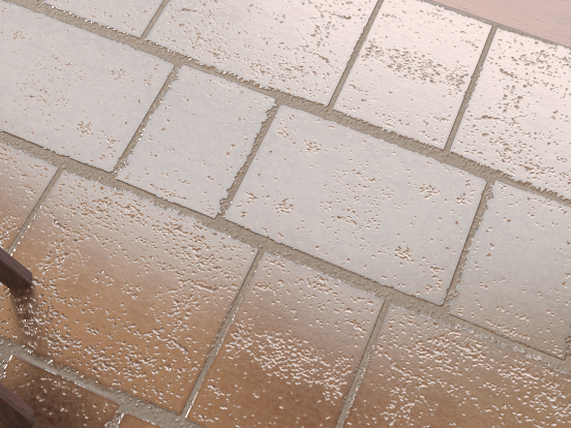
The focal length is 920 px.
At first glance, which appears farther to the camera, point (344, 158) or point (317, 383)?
point (344, 158)

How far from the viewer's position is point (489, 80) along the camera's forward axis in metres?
2.29

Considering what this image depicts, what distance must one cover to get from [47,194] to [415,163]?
0.87 m

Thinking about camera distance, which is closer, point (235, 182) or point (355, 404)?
point (355, 404)

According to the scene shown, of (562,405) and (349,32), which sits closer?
(562,405)

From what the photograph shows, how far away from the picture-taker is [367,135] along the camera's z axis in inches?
87.2

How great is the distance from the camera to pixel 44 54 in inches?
90.4

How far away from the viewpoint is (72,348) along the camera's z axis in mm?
1973

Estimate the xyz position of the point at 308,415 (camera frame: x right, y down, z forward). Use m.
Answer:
(0.05, 0.41, 1.93)

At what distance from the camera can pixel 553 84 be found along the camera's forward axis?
2.29 metres

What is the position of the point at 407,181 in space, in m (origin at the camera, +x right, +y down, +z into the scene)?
(0.29, -0.08, 2.17)

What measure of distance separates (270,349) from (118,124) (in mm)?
671

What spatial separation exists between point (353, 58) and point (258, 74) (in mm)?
247

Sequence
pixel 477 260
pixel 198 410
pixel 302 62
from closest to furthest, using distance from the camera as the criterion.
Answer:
pixel 198 410, pixel 477 260, pixel 302 62

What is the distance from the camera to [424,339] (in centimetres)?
200

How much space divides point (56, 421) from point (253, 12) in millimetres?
1126

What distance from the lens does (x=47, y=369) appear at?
76.9 inches

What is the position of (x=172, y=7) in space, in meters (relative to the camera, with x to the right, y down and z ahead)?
(-0.30, -0.54, 2.37)

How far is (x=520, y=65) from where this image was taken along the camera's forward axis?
7.60 feet

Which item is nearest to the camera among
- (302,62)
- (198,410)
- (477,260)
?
(198,410)

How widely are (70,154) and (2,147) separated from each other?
0.17m

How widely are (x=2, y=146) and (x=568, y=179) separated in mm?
1347

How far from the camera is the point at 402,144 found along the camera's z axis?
7.24 ft
